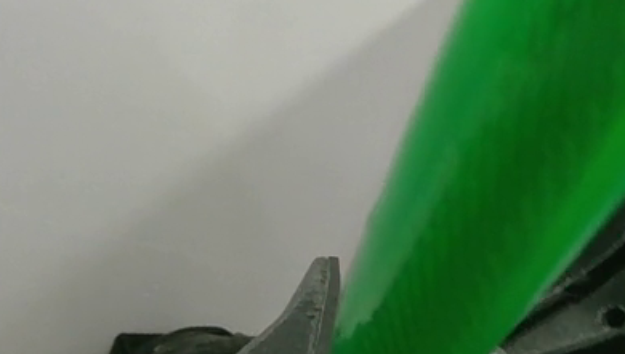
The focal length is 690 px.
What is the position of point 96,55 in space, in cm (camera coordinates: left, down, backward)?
(22.1, -12.6, -74.7)

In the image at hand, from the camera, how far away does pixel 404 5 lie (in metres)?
1.038

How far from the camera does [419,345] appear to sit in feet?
0.232

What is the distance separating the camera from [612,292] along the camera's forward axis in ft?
0.775

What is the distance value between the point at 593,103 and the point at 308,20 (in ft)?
2.941

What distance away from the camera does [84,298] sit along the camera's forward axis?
82.7 cm

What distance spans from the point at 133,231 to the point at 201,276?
132mm

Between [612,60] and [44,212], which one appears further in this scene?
[44,212]

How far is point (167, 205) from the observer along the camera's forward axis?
865 millimetres

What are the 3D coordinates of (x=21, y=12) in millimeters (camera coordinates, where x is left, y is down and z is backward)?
(272, -156, -684)

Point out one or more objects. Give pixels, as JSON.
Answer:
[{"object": "green plastic-coated cable lock", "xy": [590, 71]}]

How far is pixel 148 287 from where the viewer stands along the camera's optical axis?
0.884 metres

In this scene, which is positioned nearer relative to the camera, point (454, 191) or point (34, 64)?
point (454, 191)

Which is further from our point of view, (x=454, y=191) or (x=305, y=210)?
(x=305, y=210)

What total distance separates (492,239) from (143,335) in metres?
0.883

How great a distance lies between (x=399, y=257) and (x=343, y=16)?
0.927m

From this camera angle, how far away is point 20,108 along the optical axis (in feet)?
2.334

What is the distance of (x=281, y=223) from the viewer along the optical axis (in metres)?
1.006
